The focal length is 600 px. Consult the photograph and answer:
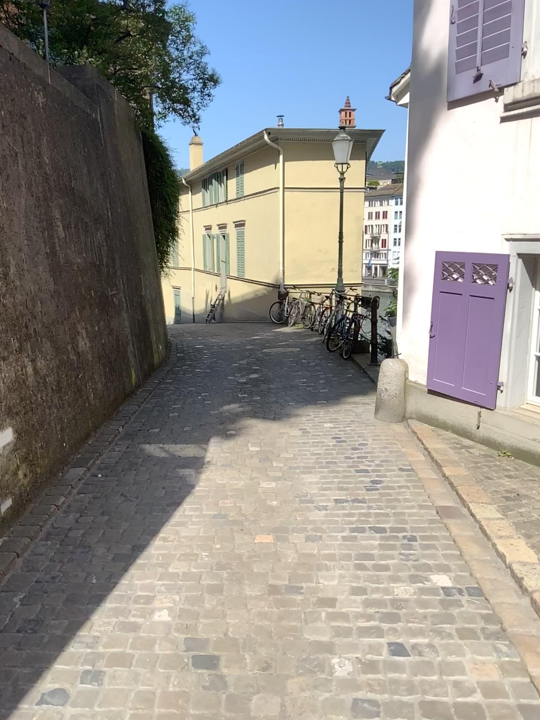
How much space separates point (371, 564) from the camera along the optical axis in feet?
9.45

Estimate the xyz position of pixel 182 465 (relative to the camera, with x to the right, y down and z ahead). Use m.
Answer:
(-0.63, 0.76, 4.36)

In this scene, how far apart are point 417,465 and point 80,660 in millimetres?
2750

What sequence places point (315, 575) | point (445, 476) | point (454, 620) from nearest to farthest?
point (454, 620), point (315, 575), point (445, 476)

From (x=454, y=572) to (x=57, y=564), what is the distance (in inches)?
74.0

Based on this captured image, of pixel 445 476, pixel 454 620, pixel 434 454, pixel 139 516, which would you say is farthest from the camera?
pixel 434 454

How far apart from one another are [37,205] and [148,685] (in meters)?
3.43

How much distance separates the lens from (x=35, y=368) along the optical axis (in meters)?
3.81

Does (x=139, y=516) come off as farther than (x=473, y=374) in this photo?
No

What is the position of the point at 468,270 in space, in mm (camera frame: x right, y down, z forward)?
(1509, -685, 4585)

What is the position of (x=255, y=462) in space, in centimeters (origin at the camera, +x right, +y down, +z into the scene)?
(-10, 75, 444)

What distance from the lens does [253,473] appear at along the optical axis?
419cm

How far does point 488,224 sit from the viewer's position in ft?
14.3

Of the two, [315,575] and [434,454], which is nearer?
[315,575]

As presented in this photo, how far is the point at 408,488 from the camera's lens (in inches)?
152

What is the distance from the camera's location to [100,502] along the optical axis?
3693mm

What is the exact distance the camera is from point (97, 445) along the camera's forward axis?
15.6 feet

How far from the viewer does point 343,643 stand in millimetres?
2275

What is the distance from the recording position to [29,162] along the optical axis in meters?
4.28

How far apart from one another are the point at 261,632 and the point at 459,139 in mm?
3895

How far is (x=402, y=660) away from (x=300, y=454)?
251 cm

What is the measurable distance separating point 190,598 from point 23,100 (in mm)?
3707
